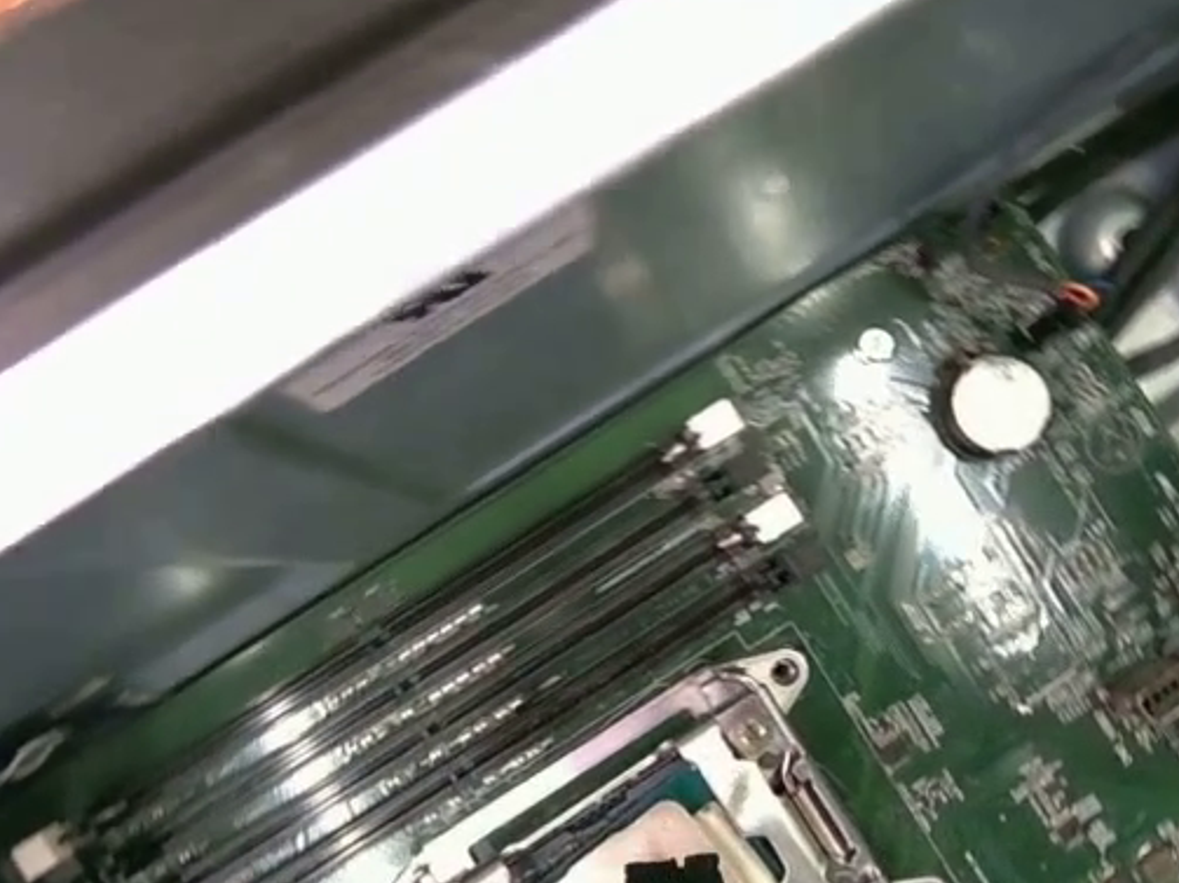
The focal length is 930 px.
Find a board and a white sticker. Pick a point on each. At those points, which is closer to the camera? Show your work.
Board: at (969, 614), depth ≈ 19.2 cm
White sticker: at (551, 244), depth ≈ 8.2 cm
Compare the depths: 8.2 < 19.2
Closer: white sticker
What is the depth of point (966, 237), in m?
0.194
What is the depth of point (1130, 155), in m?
0.211
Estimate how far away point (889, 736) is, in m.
0.191
